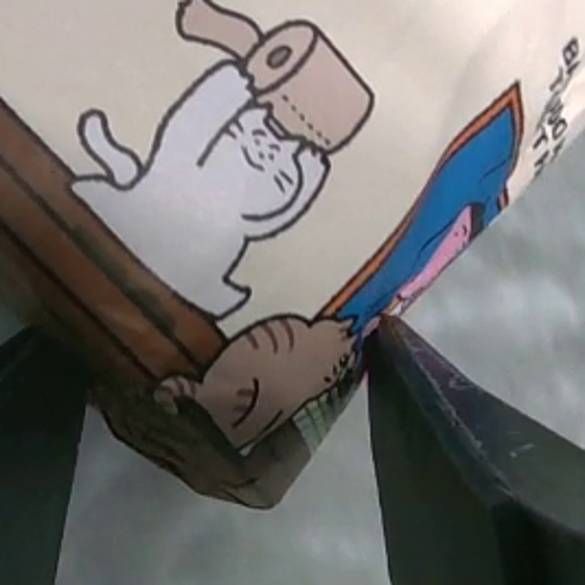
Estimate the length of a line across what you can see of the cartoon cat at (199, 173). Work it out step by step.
True size ≈ 2.2 cm
Opposite edges: (127, 244), (265, 109)
Size in the image = √((265 - 127)² + (244 - 109)²) = 193 px
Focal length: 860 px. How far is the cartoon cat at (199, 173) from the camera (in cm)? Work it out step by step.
Depth = focal length × true size / size in the image = 860 × 2.2 / 193 = 9.8 cm
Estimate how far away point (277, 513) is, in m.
0.234
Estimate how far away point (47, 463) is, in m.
0.120
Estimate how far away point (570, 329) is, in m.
0.291
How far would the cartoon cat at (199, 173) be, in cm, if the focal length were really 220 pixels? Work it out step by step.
Depth = focal length × true size / size in the image = 220 × 2.2 / 193 = 2.5 cm
